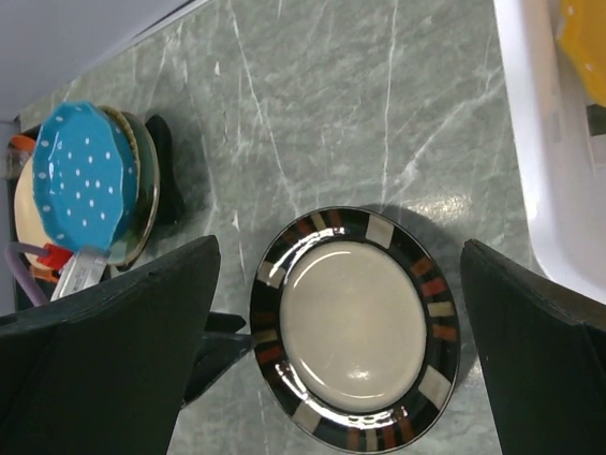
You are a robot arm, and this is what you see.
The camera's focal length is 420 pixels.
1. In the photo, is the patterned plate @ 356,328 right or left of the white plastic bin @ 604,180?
left
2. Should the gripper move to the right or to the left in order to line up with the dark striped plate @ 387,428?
right
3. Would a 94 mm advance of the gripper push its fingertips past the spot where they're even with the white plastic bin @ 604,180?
no
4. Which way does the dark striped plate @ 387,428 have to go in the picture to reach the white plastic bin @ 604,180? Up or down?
up
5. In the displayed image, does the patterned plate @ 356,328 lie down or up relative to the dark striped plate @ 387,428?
up
